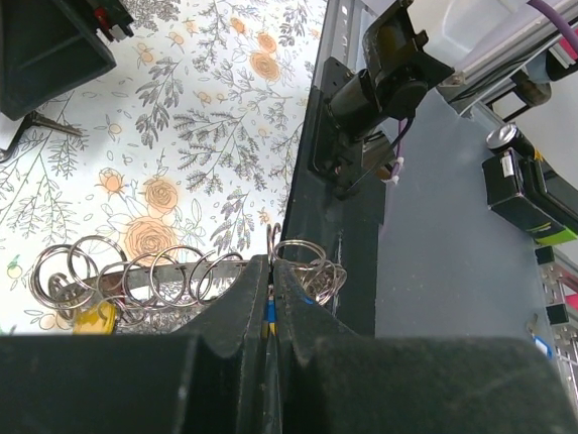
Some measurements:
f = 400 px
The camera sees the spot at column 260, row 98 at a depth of 42.6 cm.
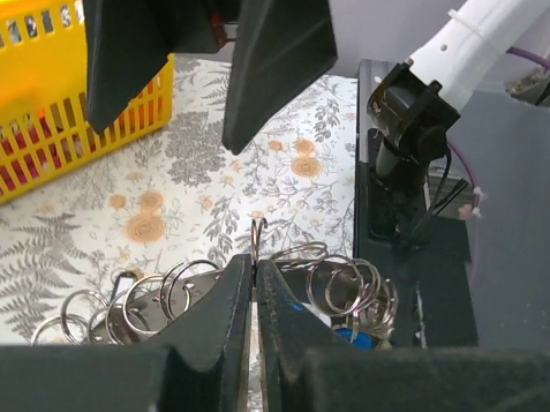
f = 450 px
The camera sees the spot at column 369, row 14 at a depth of 72.4 cm.
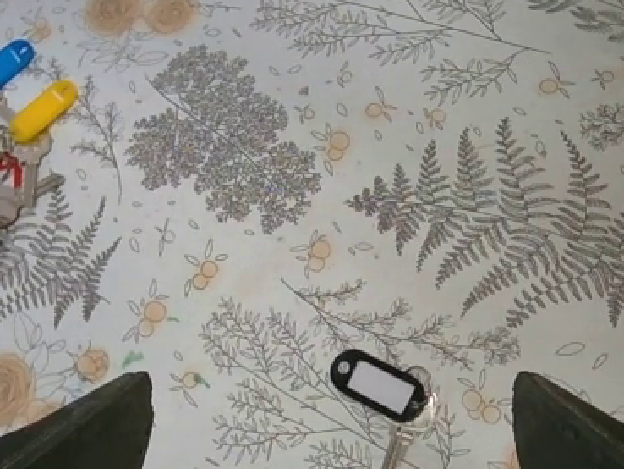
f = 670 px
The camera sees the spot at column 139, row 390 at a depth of 13.8 cm.
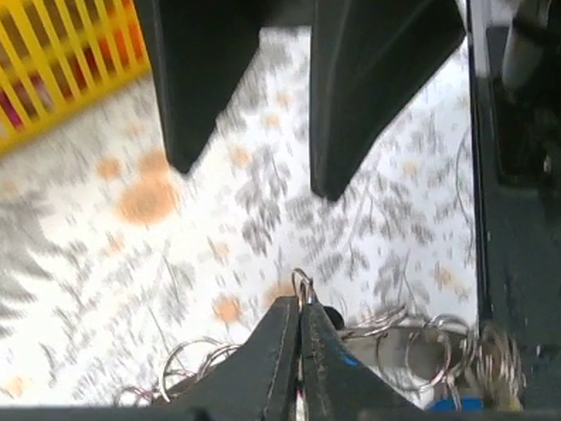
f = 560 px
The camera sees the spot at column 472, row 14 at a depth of 52.9 cm.
